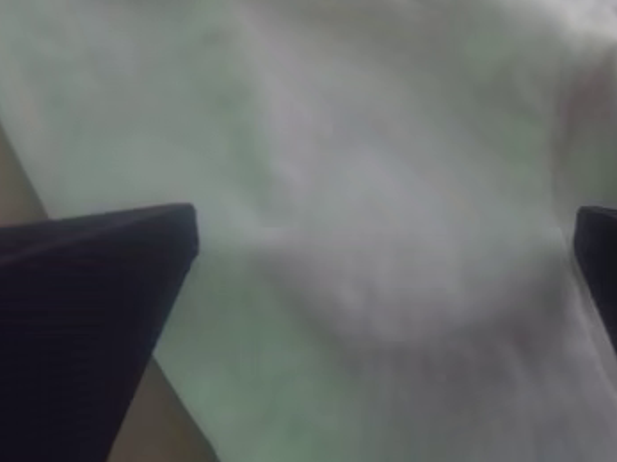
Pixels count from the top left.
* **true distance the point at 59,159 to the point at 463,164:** 101 mm
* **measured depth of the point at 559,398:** 133 mm
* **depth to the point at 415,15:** 128 mm
